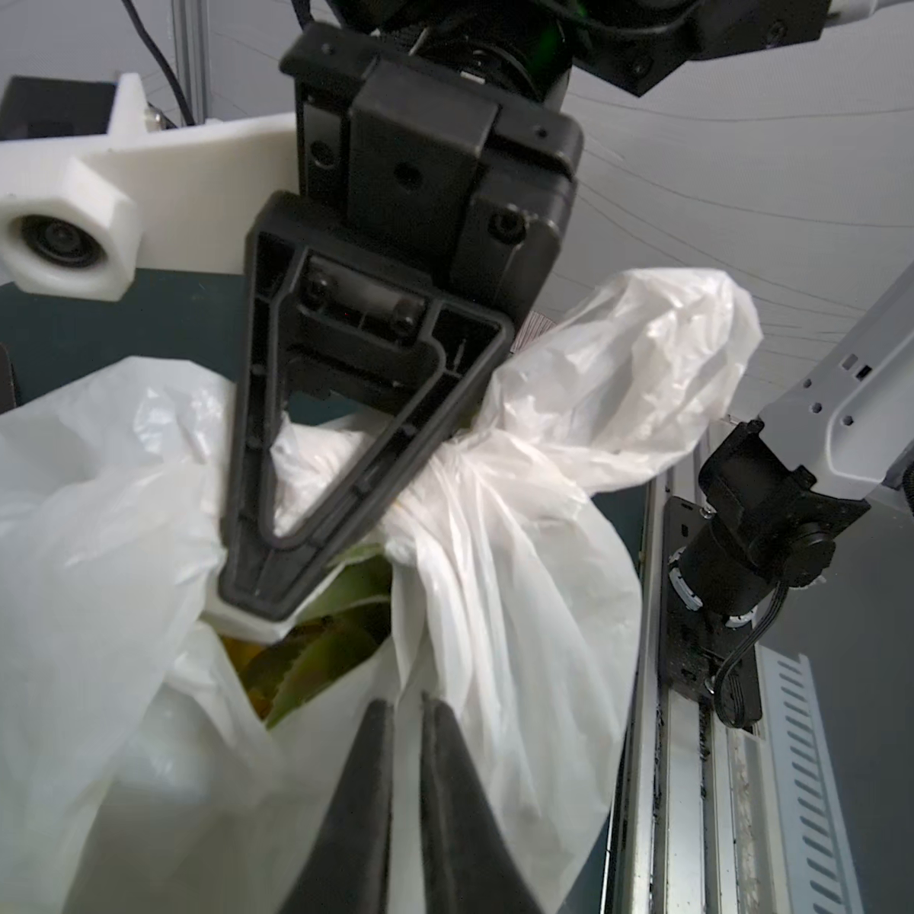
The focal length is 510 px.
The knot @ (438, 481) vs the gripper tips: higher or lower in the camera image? higher
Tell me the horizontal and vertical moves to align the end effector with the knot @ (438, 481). right by 0.006m; up by 0.032m
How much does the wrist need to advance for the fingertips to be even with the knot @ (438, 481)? ~0.031m
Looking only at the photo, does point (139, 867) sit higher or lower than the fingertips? lower
